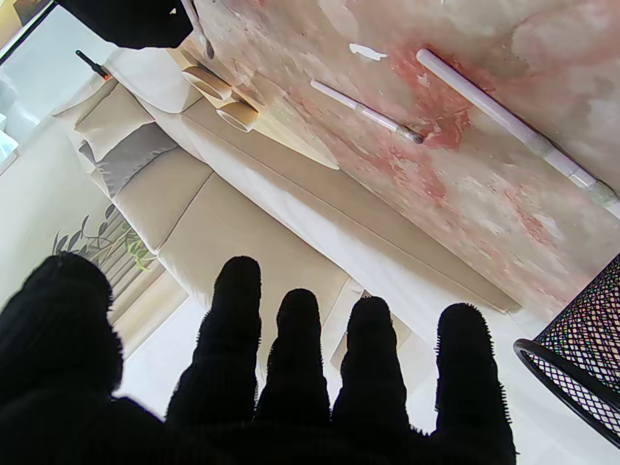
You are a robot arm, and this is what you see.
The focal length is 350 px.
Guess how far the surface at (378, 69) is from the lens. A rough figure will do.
About 29 cm

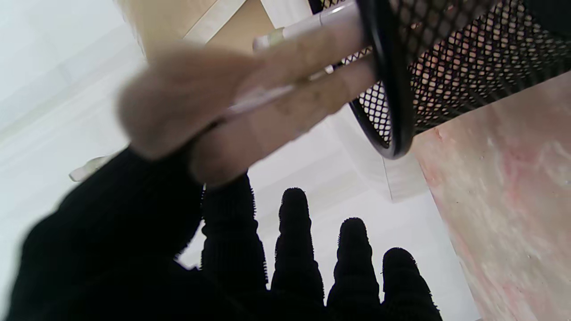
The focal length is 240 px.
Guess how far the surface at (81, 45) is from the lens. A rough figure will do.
About 40 cm

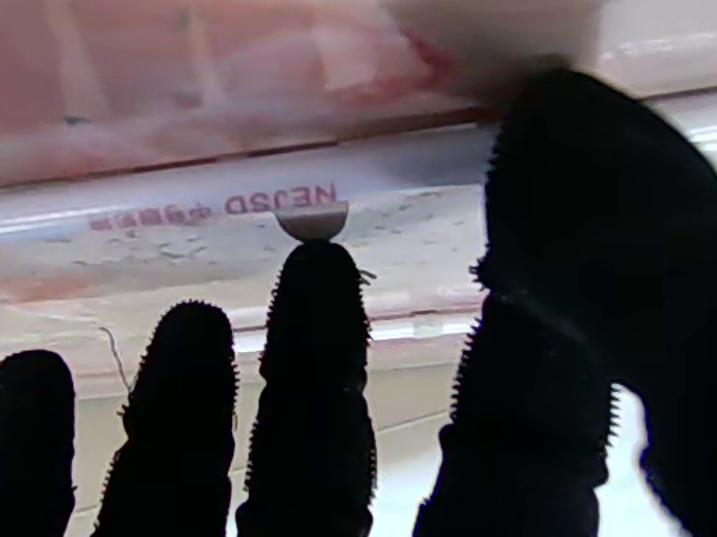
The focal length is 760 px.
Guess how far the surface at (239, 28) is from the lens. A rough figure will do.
About 7 cm

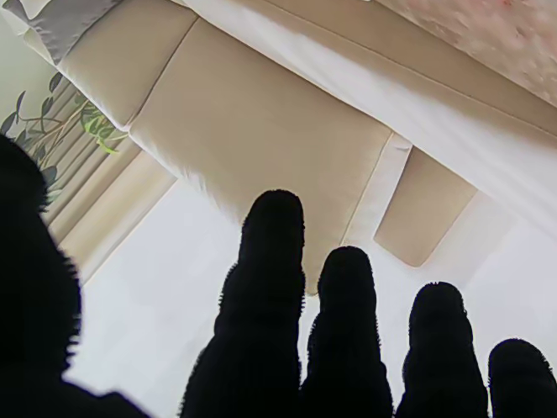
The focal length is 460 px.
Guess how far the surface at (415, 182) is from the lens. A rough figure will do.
About 53 cm

